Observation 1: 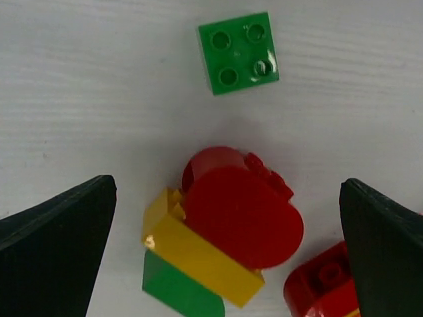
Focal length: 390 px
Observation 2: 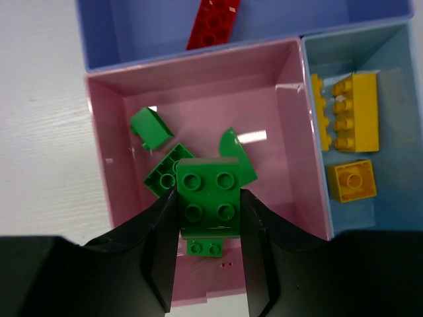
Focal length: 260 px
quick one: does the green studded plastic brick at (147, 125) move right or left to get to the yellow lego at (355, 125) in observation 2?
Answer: Right.
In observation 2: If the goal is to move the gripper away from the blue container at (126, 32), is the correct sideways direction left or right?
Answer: Right.
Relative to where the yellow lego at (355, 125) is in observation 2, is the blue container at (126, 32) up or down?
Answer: Up.
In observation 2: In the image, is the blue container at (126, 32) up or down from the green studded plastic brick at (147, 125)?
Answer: Up.
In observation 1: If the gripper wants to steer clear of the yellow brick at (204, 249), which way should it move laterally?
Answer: Right.
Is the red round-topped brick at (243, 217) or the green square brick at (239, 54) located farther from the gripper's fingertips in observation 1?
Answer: The green square brick.
